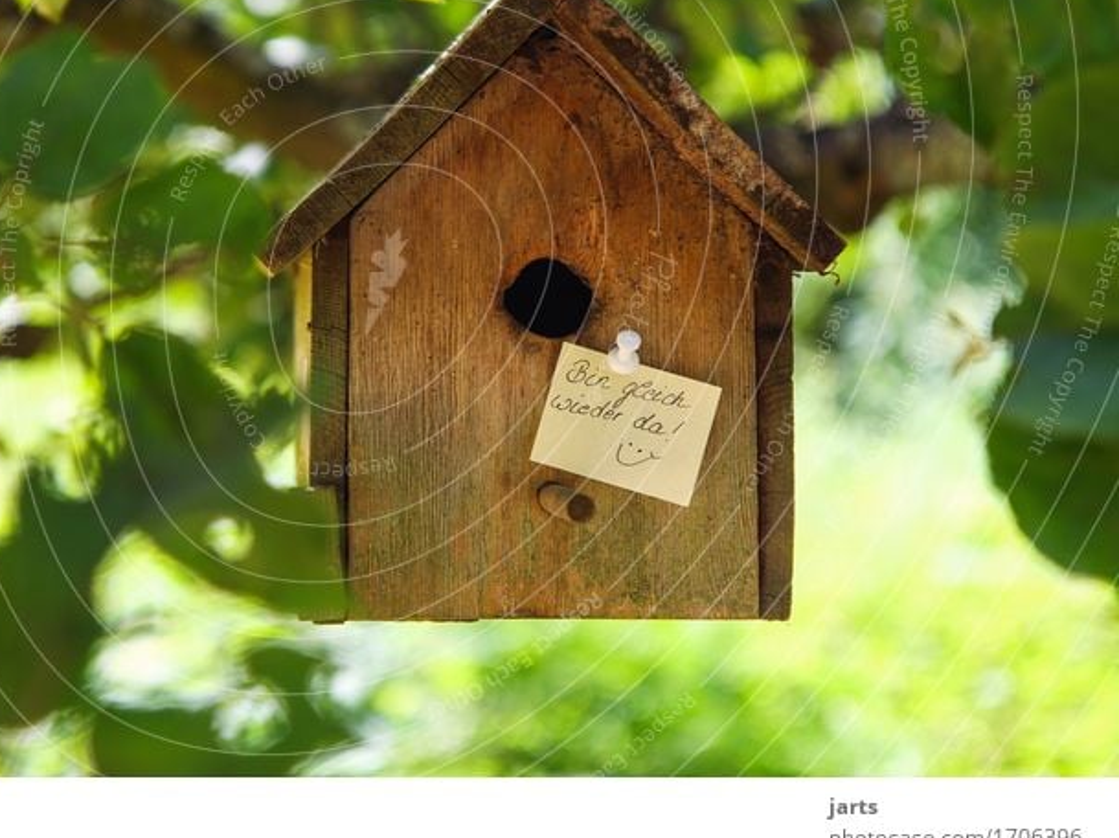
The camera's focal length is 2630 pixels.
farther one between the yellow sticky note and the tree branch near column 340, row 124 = The tree branch
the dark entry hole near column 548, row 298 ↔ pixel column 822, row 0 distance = 27.3 inches
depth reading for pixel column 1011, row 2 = 44.6 inches
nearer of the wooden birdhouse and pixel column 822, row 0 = The wooden birdhouse
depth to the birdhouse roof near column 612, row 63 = 35.9 inches
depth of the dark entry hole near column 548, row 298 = 37.1 inches
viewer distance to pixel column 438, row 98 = 36.0 inches
